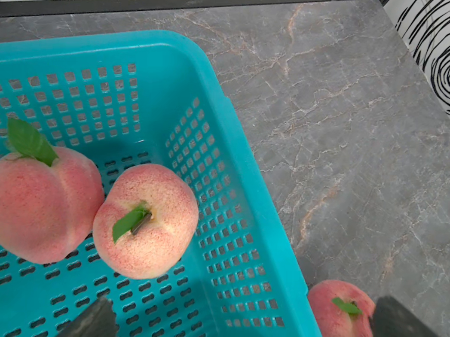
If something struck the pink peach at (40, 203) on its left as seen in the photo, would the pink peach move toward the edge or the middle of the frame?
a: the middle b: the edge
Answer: a: the middle
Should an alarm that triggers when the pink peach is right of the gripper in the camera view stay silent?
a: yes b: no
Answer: a: yes
